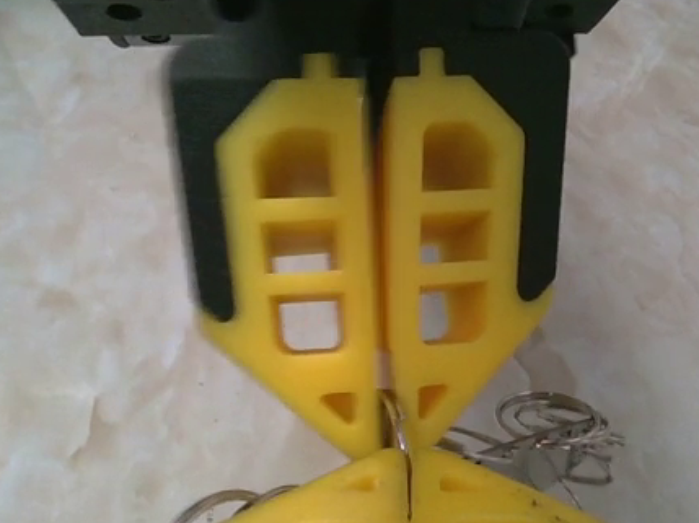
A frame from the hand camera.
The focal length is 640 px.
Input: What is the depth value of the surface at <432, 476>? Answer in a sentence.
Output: The depth of the surface at <432, 476> is 8.1 centimetres.
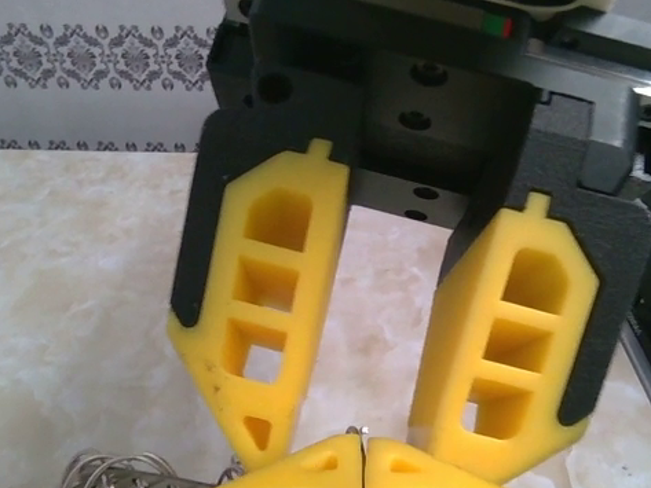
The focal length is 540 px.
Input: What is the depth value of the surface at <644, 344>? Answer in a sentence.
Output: The depth of the surface at <644, 344> is 34.9 centimetres.
